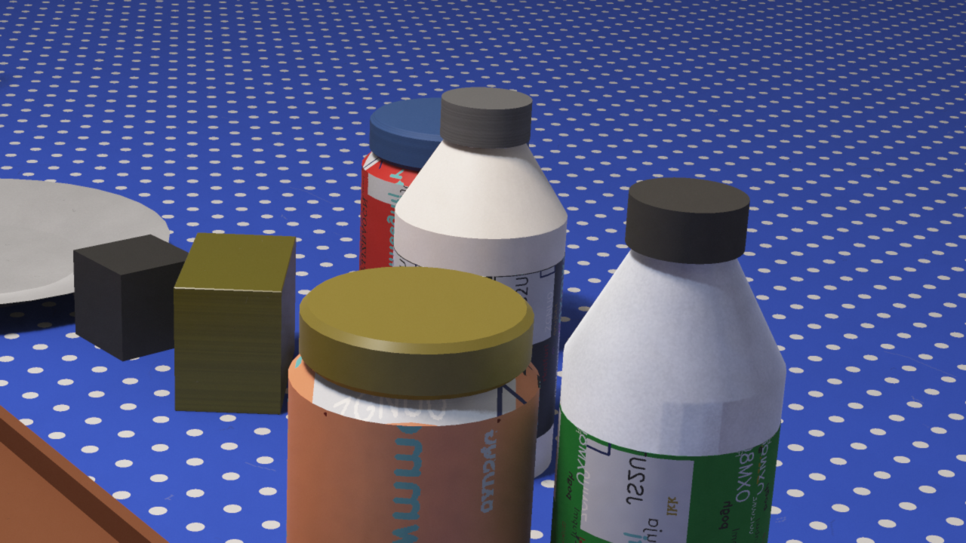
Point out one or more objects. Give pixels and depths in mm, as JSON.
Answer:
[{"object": "cube", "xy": [127, 295], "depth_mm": 685}, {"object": "block", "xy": [235, 323], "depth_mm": 640}]

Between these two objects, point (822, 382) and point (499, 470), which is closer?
point (499, 470)

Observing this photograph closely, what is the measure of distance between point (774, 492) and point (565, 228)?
11.7 centimetres

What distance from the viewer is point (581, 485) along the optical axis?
0.450 metres

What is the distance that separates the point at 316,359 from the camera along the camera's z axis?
0.448 m

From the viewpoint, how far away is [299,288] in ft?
2.558

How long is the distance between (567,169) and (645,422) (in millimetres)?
553

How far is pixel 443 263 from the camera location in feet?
1.898

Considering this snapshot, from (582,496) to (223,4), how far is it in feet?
3.206

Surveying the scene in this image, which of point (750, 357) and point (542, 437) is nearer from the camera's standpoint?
point (750, 357)

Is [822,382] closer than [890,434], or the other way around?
[890,434]

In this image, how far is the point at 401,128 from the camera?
26.32 inches

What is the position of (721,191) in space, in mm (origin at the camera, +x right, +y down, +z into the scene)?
(60, -20, 446)

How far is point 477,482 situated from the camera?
1.471 feet

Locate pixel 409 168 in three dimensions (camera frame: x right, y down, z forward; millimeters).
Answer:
(-28, -39, 670)

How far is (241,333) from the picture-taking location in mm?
641

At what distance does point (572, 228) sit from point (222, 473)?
1.043ft

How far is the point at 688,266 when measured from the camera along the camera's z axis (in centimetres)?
43.4
